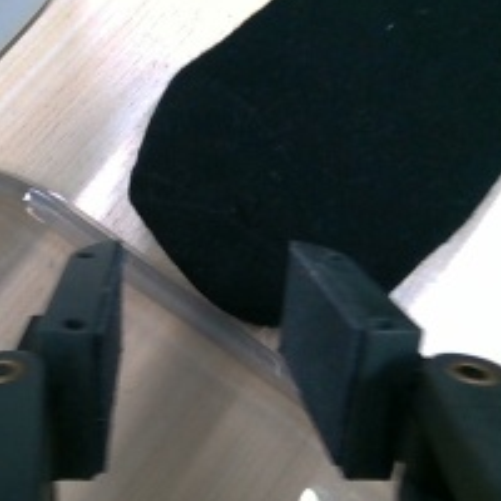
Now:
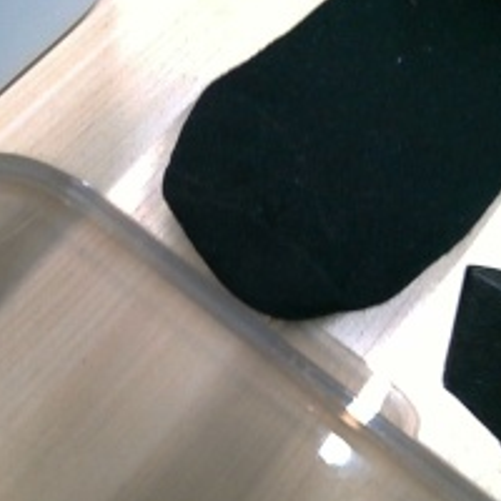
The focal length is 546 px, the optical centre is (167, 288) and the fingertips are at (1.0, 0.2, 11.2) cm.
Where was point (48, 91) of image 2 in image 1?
[10, 92]
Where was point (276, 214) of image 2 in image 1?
[252, 212]
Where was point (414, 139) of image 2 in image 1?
[408, 115]
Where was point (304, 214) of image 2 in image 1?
[284, 209]
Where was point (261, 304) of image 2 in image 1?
[240, 311]
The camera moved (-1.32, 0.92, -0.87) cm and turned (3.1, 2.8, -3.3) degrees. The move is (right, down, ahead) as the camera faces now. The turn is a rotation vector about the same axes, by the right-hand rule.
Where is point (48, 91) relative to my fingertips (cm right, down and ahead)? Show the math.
Match in image 1: (10, 92)
Lens distortion: small
With the camera's turn undone = (10, 92) rotated by (-3.1, -2.8, 3.3) degrees = (-5, 113)
Disparity in x = -5 - 48 = -53 px
Pixels from centre = -5 - 167 = -172 px
Depth = (focal length * move right - pixels from centre * move ahead) / disparity = (546 * (-1.32) - (-172) * (-0.87)) / (-53) = (-720.72 - 149.64) / (-53) = -870.36 / (-53) = 16.4 cm
Right of the camera = (x - centre x) * depth / focal length = (48 - 167) * 16.4 / 546 = -3.6 cm
Down from the camera = (y - centre y) * depth / focal length = (91 - 288) * 16.4 / 546 = -5.9 cm
From the fingertips = (right, down, depth) - fingertips = (-3.6, -5.9, 16.4) - (1.0, 0.2, 11.2) = (-4.6, -6.1, 5.2) cm
Between the fingers? no
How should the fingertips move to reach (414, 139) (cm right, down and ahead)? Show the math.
Match in image 1: (408, 115)
Lens distortion: small
With the camera's turn undone = (408, 115) rotated by (-3.1, -2.8, 3.3) degrees = (382, 163)
Disparity in x = 382 - 414 = -32 px
Pixels from centre = 382 - 167 = 215 px
Depth = (focal length * move right - pixels from centre * move ahead) / disparity = (546 * (-1.32) - 215 * (-0.87)) / (-32) = (-720.72 - (-187.05)) / (-32) = -533.67 / (-32) = 16.7 cm
Right of the camera = (x - centre x) * depth / focal length = (414 - 167) * 16.7 / 546 = 7.6 cm
Down from the camera = (y - centre y) * depth / focal length = (139 - 288) * 16.7 / 546 = -4.6 cm
From the fingertips = (right, down, depth) - fingertips = (7.6, -4.6, 16.7) - (1.0, 0.2, 11.2) = (6.6, -4.8, 5.5) cm
Between the fingers? no
